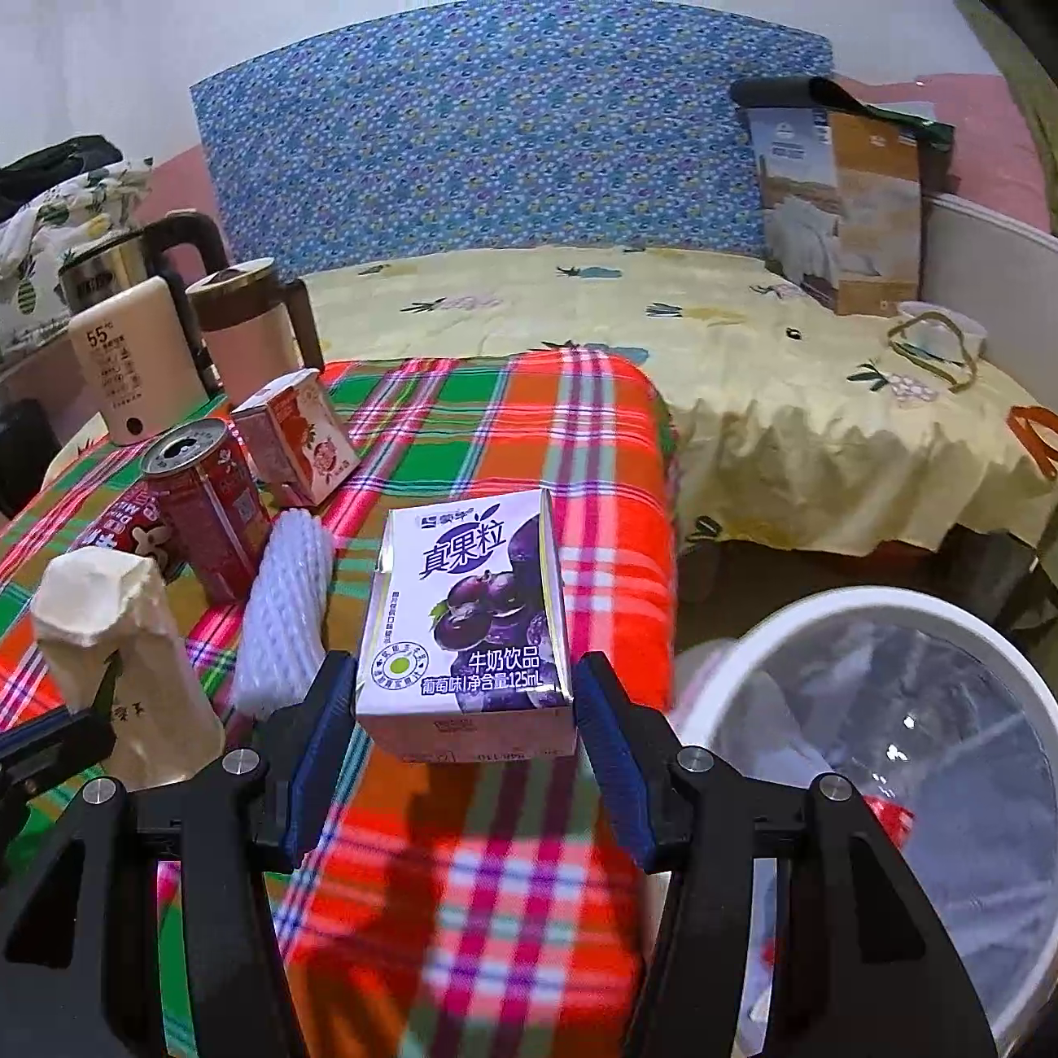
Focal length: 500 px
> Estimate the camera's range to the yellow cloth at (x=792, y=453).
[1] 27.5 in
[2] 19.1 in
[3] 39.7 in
[2] 19.1 in
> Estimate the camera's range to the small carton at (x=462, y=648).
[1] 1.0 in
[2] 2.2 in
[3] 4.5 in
[3] 4.5 in
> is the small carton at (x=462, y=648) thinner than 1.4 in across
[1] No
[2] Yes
[1] No
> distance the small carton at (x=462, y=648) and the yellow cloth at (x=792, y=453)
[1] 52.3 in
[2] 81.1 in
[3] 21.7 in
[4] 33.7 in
[3] 21.7 in
